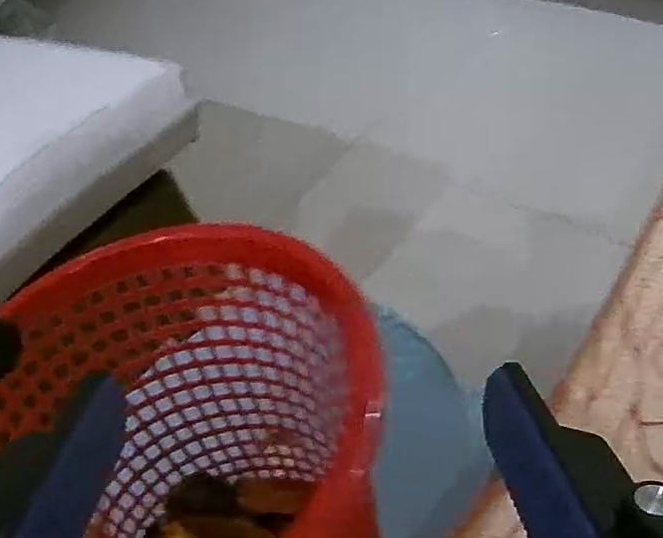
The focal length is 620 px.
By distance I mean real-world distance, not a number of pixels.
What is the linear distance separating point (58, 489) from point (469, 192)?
897 millimetres

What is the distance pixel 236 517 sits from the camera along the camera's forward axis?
1.006 ft

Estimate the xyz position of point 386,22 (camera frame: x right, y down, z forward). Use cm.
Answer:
(13.5, -58.5, 139.2)

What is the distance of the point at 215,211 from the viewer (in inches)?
41.87

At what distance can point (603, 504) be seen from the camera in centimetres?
7.8

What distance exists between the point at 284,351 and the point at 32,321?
127 mm

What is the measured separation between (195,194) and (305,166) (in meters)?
0.210

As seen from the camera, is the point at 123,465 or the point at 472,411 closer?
the point at 123,465

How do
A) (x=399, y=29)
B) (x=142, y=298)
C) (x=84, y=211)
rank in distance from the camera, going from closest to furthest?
1. (x=142, y=298)
2. (x=84, y=211)
3. (x=399, y=29)

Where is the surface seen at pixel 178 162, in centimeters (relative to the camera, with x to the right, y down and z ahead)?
(-30.8, -21.2, 120.7)

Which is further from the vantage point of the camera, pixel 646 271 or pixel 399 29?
pixel 399 29

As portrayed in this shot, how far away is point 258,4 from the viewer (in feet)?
5.528

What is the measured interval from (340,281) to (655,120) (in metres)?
0.924

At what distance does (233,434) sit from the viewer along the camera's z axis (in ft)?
1.164

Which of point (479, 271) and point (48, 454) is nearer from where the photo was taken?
point (48, 454)

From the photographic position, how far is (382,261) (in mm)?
885

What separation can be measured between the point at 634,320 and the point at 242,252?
0.180 meters

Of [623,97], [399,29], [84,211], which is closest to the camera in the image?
[84,211]

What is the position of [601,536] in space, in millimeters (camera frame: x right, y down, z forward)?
(37, 37, 73)

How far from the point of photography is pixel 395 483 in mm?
359

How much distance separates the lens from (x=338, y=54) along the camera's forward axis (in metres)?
1.339

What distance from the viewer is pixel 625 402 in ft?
0.759

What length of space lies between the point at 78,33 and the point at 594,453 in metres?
2.351
